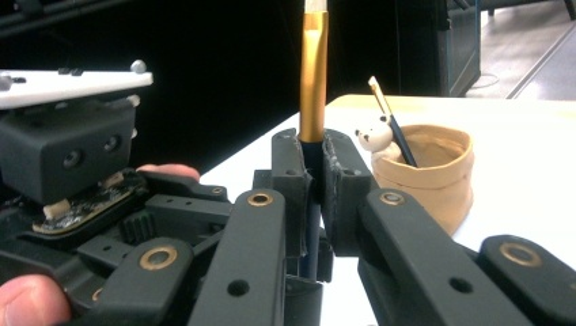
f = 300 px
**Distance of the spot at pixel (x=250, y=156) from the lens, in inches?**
19.2 in or so.

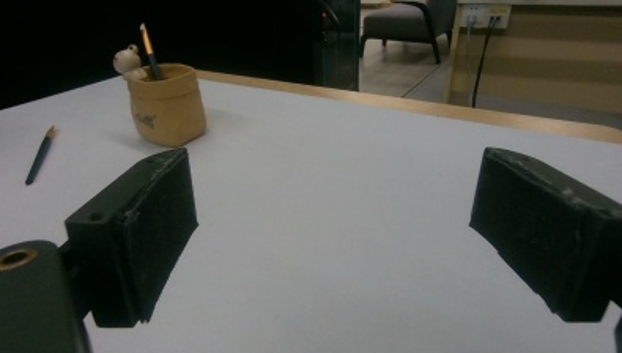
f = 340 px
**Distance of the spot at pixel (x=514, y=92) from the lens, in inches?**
55.3 in or so.

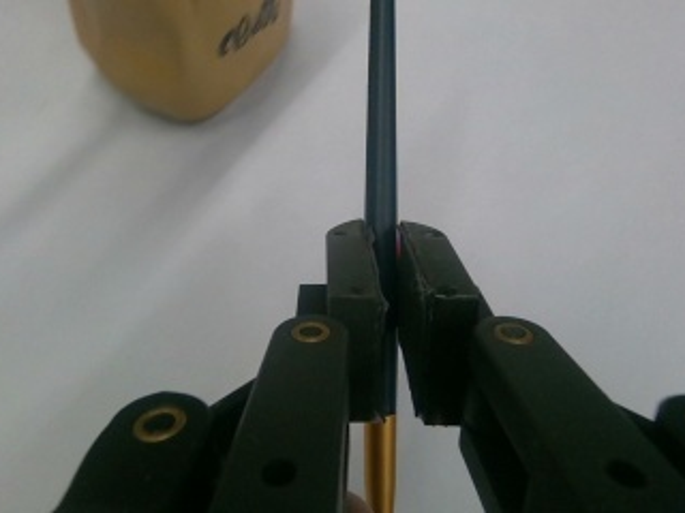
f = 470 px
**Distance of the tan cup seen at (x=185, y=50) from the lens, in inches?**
5.8 in or so.

